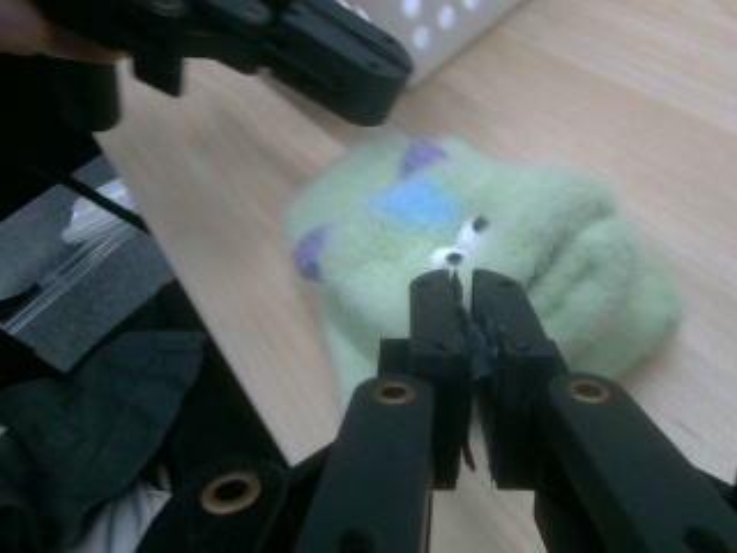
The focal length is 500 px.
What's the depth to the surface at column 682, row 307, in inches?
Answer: 5.5 inches
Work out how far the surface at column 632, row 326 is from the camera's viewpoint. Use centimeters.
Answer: 9.9 centimeters
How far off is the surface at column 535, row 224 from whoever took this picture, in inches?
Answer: 4.0 inches
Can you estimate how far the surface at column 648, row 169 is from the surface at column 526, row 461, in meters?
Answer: 0.137 meters
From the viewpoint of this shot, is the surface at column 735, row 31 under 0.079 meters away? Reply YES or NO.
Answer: NO
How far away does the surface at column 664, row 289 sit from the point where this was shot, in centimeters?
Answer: 13.8 centimeters
